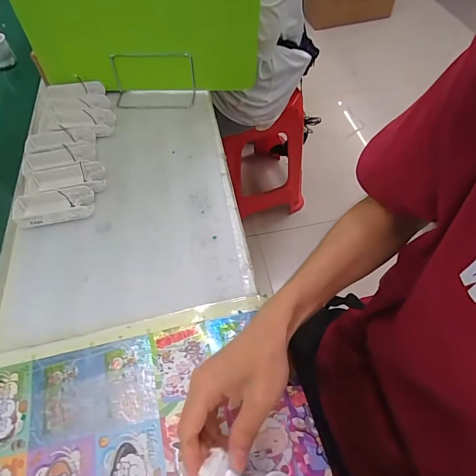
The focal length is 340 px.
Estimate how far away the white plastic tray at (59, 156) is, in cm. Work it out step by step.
Edges: (23, 164), (96, 150)
Physical size ≈ 12.0 cm
Apparent size = sqrt((96 - 23)^2 + (164 - 150)^2) = 74 px
Distance = focal length * physical size / apparent size = 340 * 12.0 / 74 = 55.1 cm
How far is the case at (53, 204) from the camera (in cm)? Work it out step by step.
Edges: (11, 214), (94, 200)
Physical size ≈ 12.4 cm
Apparent size = sqrt((94 - 11)^2 + (214 - 200)^2) = 84 px
Distance = focal length * physical size / apparent size = 340 * 12.4 / 84 = 50.2 cm
